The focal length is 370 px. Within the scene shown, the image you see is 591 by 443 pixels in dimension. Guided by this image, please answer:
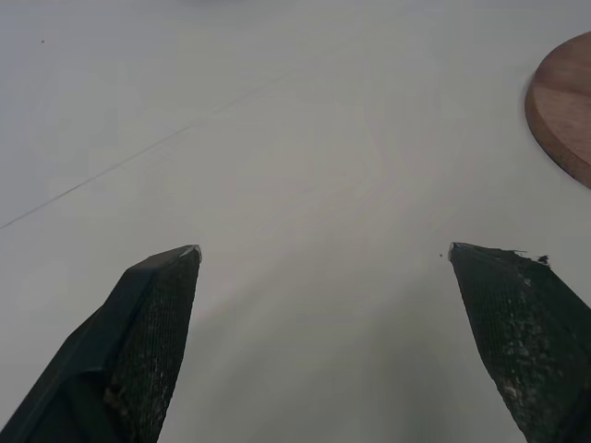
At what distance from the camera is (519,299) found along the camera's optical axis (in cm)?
7.1

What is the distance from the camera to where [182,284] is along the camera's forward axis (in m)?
0.087

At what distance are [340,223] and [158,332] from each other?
0.366 feet

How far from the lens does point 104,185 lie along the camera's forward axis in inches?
8.14

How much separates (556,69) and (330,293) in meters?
0.186

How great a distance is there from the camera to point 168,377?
0.077 metres

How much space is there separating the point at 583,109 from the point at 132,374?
23.1 cm

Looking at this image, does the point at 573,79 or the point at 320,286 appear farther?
the point at 573,79

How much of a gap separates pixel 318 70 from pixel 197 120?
0.292 ft

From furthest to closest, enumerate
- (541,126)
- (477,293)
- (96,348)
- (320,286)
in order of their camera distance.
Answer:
(541,126) → (320,286) → (477,293) → (96,348)

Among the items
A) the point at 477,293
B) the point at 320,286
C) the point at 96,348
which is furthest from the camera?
the point at 320,286

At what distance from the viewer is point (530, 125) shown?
0.194 m

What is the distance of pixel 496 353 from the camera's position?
0.258 ft

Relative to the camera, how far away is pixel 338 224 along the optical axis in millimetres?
170

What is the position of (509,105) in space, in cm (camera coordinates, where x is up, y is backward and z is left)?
(6.8, -20.8, -12.3)

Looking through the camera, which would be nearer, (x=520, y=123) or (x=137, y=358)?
(x=137, y=358)

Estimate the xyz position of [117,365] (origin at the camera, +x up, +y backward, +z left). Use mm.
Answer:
(-23, -58, 29)

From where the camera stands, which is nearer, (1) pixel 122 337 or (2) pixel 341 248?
(1) pixel 122 337

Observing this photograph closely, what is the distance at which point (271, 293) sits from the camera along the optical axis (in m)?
0.147

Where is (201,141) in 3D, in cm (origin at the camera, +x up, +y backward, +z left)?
(4.9, -21.7, 5.6)

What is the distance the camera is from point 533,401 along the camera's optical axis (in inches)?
2.64

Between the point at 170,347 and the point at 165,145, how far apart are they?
16.7 centimetres
